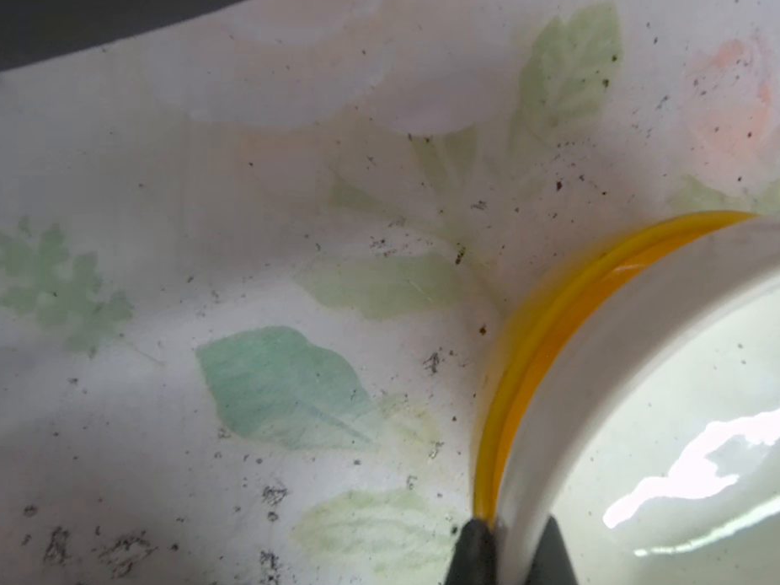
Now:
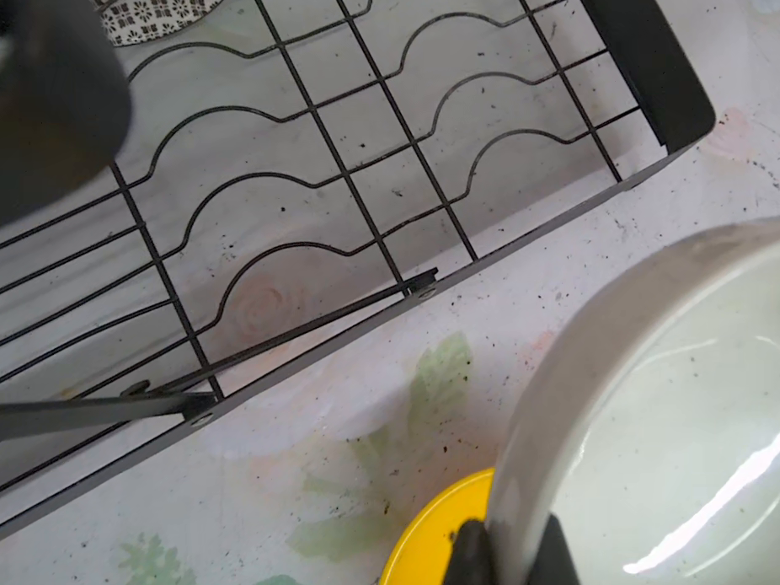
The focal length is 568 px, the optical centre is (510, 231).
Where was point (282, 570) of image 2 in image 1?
[285, 319]
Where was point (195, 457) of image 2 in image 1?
[130, 102]
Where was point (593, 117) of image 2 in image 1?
out of view
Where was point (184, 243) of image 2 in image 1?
out of view
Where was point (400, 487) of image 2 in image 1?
[484, 229]
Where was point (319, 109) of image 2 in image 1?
out of view
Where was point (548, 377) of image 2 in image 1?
moved
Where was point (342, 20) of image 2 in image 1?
out of view
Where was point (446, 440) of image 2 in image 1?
[563, 173]
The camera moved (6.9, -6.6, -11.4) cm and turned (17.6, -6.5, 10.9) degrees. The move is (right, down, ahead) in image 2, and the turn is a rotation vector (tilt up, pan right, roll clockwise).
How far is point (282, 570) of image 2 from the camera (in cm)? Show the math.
Same point in image 1: (285, 319)
Lens distortion: small, but non-square pixels can throw off triangulation
Depth by eye ≈ 25.9 cm
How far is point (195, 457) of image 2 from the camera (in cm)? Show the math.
Same point in image 1: (130, 102)
Lens distortion: small, but non-square pixels can throw off triangulation
Depth by eye ≈ 26.1 cm
